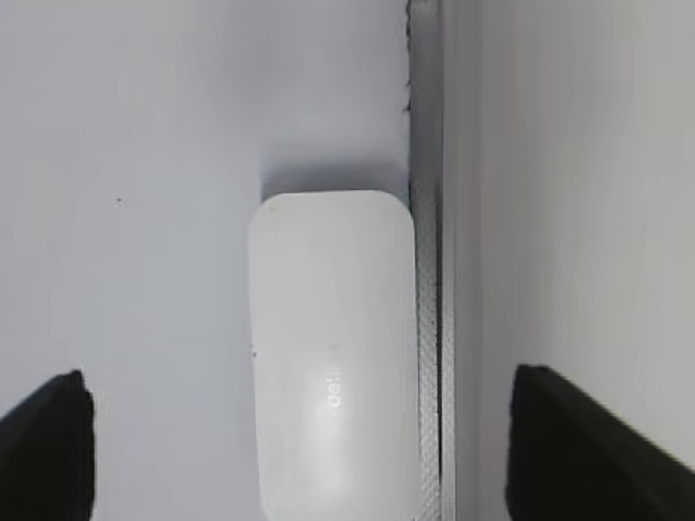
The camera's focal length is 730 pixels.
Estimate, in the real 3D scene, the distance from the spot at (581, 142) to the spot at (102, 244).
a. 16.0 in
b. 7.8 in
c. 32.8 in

b.

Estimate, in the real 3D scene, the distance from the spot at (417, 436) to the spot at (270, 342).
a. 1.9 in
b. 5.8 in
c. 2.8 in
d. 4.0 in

c.

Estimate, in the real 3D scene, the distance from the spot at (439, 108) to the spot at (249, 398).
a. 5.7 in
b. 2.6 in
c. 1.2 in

a.

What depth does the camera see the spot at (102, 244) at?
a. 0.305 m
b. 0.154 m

a.

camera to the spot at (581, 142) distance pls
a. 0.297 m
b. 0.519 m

a.

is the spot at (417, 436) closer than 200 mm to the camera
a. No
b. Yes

a.

